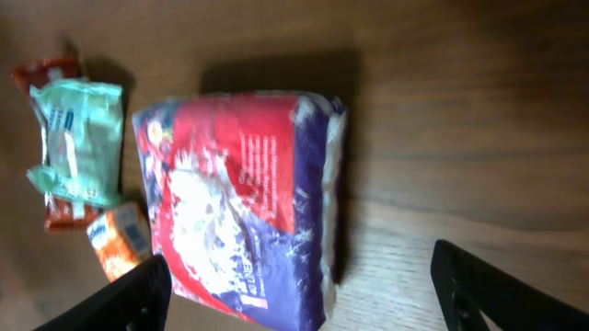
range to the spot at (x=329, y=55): 17.1 centimeters
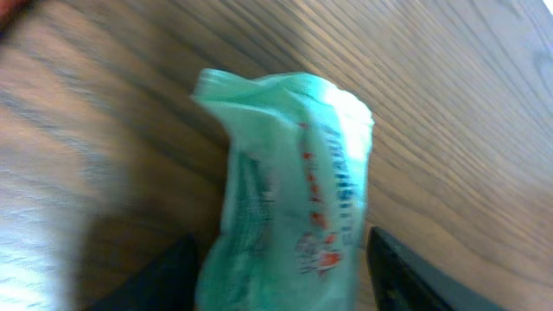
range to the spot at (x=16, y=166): 7.9 centimeters
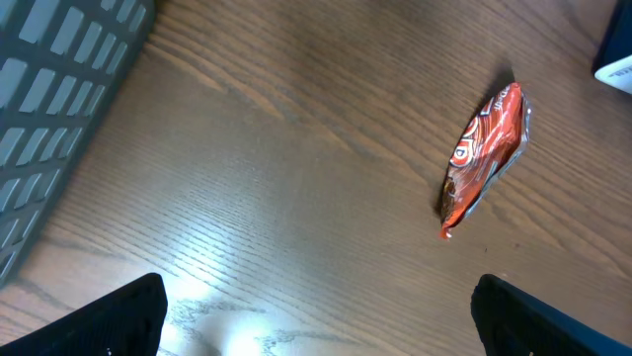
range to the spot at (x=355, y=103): 31.9 centimeters
